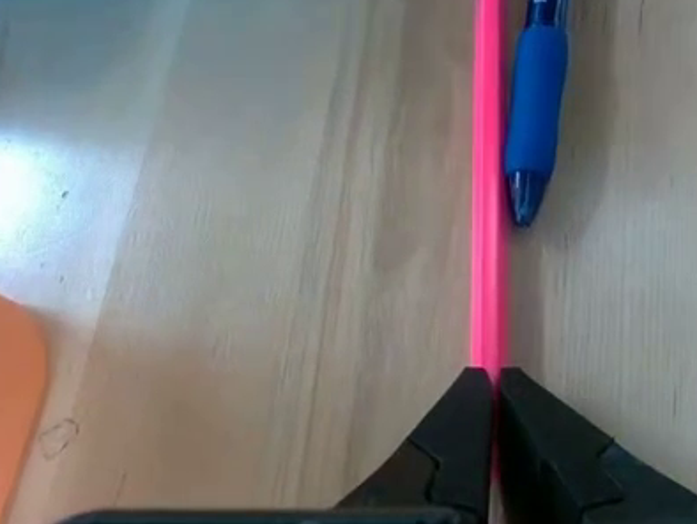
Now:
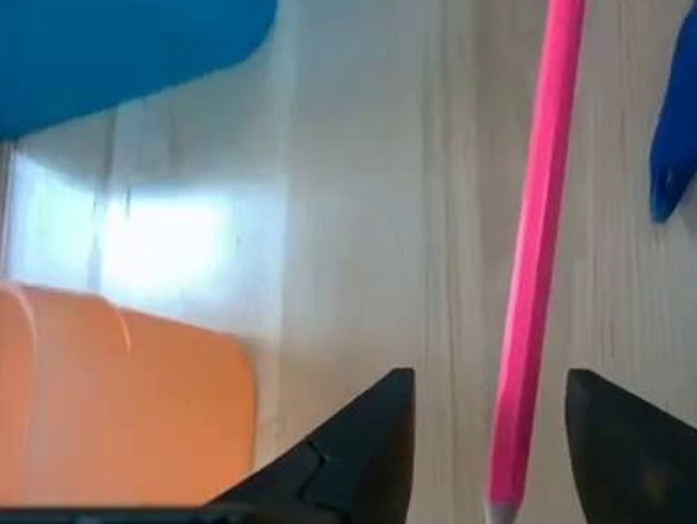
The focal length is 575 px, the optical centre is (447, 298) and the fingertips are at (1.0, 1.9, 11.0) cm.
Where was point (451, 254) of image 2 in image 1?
[337, 255]
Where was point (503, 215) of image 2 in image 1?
[402, 222]
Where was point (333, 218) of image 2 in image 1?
[198, 193]
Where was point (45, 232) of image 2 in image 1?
out of view
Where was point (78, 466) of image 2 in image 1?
out of view
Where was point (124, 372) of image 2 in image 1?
out of view
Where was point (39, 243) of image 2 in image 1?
out of view
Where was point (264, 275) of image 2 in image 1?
[91, 243]
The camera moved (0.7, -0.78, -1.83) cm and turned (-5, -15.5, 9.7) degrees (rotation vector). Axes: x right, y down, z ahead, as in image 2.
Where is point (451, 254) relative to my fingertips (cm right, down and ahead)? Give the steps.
Match in image 1: (337, 255)
Lens distortion: small
Without the rotation = (337, 255) rotated by (5, 15.5, -9.7) degrees = (483, 211)
Parallax in y = 211 - 254 = -43 px
Pixels from centre = 211 - 298 = -87 px
Depth = (focal length * move down - pixels from centre * move ahead) / parallax = (575 * (-0.78) - (-87) * (-1.83)) / (-43) = (-448.5 - 159.21) / (-43) = -607.71 / (-43) = 14.1 cm
Right of the camera = (x - centre x) * depth / focal length = (451 - 447) * 14.1 / 575 = 0.1 cm
Down from the camera = (y - centre y) * depth / focal length = (254 - 298) * 14.1 / 575 = -1.1 cm
From the fingertips = (right, down, depth) - fingertips = (0.1, -1.1, 14.1) - (1.0, 1.9, 11.0) = (-0.9, -3.0, 3.1) cm
Between the fingers? no
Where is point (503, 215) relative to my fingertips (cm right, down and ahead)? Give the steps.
Match in image 1: (402, 222)
Lens distortion: small
Without the rotation = (402, 222) rotated by (5, 15.5, -9.7) degrees = (542, 164)
Parallax in y = 164 - 215 = -51 px
Pixels from centre = 164 - 298 = -134 px
Depth = (focal length * move down - pixels from centre * move ahead) / parallax = (575 * (-0.78) - (-134) * (-1.83)) / (-51) = (-448.5 - 245.22) / (-51) = -693.72 / (-51) = 13.6 cm
Right of the camera = (x - centre x) * depth / focal length = (503 - 447) * 13.6 / 575 = 1.3 cm
Down from the camera = (y - centre y) * depth / focal length = (215 - 298) * 13.6 / 575 = -2.0 cm
From the fingertips = (right, down, depth) - fingertips = (1.3, -2.0, 13.6) - (1.0, 1.9, 11.0) = (0.3, -3.9, 2.6) cm
Between the fingers? no
